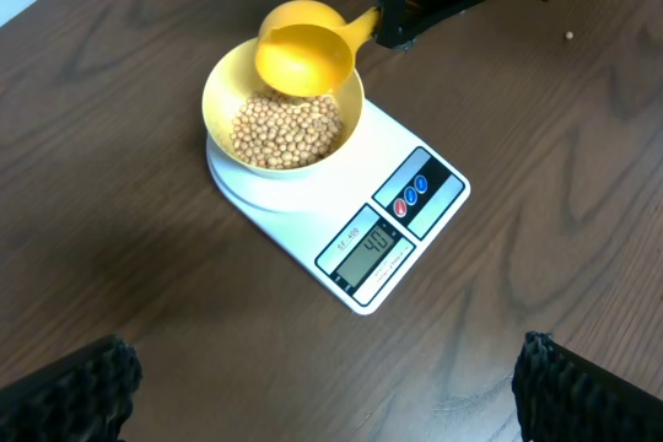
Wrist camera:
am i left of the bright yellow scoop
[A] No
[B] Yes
A
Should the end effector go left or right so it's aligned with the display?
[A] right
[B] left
A
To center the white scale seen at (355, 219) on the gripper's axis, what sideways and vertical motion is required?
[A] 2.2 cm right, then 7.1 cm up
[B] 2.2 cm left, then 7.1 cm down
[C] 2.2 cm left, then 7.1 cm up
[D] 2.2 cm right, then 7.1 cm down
D
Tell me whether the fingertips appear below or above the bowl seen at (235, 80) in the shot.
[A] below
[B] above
A
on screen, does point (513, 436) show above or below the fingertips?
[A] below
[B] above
A
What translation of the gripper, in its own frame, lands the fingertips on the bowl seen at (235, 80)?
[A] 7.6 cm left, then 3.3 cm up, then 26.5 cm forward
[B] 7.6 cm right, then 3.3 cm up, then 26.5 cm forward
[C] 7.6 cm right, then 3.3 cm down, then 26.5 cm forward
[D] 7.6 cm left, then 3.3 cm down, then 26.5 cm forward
A
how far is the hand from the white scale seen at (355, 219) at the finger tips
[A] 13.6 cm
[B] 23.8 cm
B
